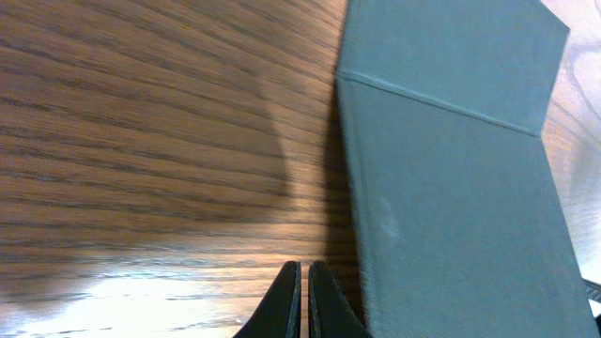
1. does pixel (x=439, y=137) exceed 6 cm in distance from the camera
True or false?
True.
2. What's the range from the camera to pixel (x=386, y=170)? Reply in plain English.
Somewhere near 12 cm.
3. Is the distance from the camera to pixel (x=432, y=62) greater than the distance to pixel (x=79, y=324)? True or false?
True.
